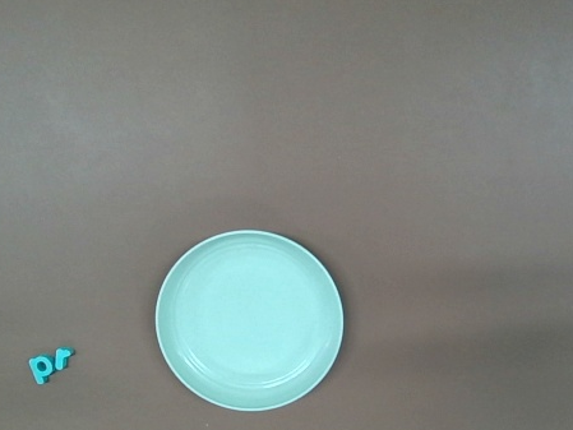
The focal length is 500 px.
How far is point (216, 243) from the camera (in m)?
0.51
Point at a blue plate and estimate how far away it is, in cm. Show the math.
Pixel: (248, 305)
Endpoints: (156, 320), (342, 320)
Size in pixels = 342 - 156 = 186 px
True size ≈ 19.7 cm
Distance from the camera = focal length · true size / size in pixels = 500 · 19.7 / 186 = 53.0 cm
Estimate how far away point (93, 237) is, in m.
0.53
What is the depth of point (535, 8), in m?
0.48
